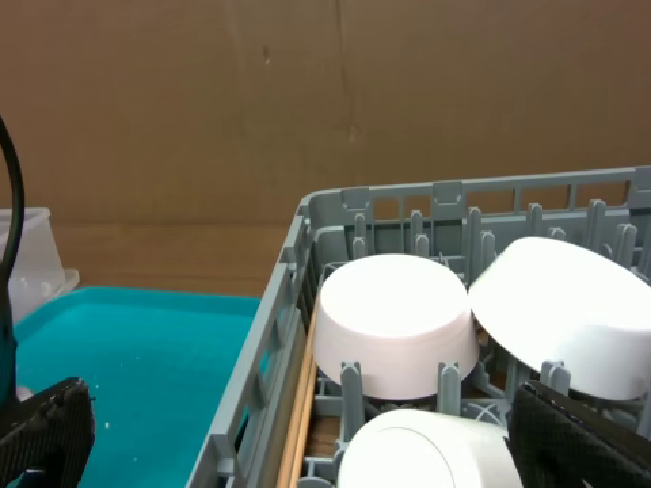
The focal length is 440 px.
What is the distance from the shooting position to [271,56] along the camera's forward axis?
1.839 feet

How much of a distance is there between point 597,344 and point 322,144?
1.400 ft

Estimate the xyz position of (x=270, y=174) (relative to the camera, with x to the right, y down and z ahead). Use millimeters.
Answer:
(-80, -101, 634)

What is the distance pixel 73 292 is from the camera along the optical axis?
1.635 feet

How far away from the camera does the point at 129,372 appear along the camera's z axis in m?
0.382

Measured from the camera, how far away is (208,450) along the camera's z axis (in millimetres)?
189

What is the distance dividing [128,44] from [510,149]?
0.533m

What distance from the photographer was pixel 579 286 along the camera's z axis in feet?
0.873

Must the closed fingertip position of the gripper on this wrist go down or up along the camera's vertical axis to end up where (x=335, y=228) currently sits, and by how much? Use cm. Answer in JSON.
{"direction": "up", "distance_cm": 5.1}

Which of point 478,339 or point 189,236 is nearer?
point 478,339

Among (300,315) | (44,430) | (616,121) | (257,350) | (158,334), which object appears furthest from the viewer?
(616,121)

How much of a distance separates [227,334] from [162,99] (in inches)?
15.33

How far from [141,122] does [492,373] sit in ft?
1.921

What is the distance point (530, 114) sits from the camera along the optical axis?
1.712 feet

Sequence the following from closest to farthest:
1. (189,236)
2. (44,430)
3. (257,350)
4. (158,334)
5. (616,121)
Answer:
(44,430) → (257,350) → (158,334) → (616,121) → (189,236)

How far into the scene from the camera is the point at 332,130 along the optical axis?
1.919ft

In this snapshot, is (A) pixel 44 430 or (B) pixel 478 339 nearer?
(A) pixel 44 430

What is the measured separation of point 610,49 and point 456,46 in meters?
0.156

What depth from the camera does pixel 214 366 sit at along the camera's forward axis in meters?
0.378

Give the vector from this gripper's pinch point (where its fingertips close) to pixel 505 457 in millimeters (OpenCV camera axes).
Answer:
(72, 44, 71)

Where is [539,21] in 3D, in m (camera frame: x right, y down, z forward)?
(0.228, -0.239, 0.480)

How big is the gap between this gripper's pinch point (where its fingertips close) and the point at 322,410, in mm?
239

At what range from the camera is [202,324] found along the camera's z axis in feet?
1.436

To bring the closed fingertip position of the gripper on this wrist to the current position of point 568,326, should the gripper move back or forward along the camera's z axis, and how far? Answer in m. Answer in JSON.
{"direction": "forward", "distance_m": 0.154}

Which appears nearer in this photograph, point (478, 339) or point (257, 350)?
point (257, 350)

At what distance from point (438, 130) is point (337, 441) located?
1.317 ft

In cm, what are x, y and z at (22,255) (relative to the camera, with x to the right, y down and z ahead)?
(-33.7, 1.3, 46.7)
